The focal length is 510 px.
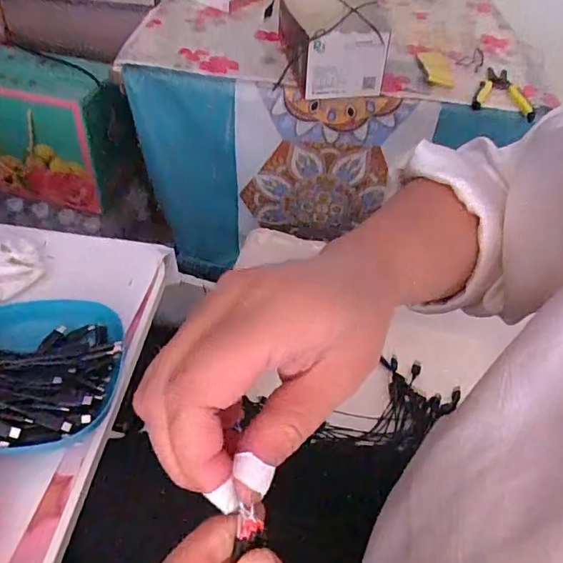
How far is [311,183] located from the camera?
2.984ft

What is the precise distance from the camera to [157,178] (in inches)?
36.35

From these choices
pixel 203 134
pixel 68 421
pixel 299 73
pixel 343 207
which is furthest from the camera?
pixel 343 207

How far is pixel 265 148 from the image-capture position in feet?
2.809

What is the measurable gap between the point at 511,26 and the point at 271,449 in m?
1.197

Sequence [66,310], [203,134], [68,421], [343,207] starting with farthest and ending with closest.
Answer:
[343,207]
[203,134]
[66,310]
[68,421]

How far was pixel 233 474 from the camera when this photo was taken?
16.9 centimetres

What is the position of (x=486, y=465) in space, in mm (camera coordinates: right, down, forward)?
(96, 86, 241)

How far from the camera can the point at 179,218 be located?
0.980 metres

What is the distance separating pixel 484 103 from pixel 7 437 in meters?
0.786

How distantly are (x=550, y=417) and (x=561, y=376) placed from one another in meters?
0.018

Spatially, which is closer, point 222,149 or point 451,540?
point 451,540

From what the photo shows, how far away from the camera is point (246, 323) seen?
17.0 centimetres

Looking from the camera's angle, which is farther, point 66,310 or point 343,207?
point 343,207

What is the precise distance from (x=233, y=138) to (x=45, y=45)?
20.24 inches

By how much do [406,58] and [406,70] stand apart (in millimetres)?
45

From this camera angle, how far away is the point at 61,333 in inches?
17.51

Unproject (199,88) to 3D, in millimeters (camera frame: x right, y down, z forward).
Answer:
(-126, -297, 792)

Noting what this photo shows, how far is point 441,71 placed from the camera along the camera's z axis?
868 millimetres

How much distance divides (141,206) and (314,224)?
326 mm

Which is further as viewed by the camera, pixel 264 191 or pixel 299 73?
pixel 264 191

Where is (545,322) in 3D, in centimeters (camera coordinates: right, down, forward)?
(12.6, 2.0, 24.4)

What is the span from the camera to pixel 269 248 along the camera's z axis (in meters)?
0.881
